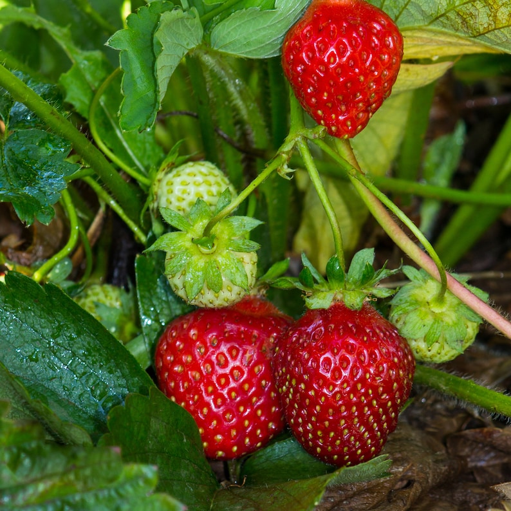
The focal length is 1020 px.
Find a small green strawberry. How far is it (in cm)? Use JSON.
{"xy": [209, 255], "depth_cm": 22.3}
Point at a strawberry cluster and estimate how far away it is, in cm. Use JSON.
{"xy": [291, 372], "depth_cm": 22.2}
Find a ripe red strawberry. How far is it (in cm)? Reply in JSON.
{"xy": [225, 374], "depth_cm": 22.9}
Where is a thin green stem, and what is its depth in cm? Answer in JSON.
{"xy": [324, 200], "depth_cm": 21.8}
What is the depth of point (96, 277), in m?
0.284
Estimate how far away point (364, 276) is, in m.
0.223
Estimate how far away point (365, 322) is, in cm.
22.2
